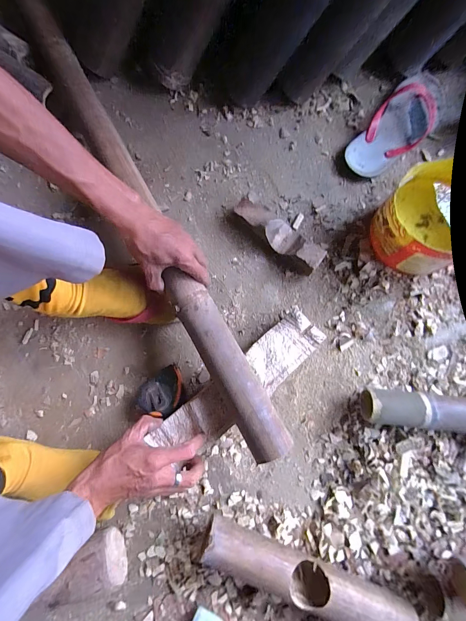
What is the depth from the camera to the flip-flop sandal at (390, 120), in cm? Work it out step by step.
Edges: (431, 80), (350, 170)
Actual size parallel to the image plane ≈ 22.0 cm
Size in pixels = sqrt((431 - 350)^2 + (170 - 80)^2) = 121 px
Focal length ≈ 290 px
Distance from the camera = focal length * actual size / size in pixels = 290 * 22.0 / 121 = 52.7 cm
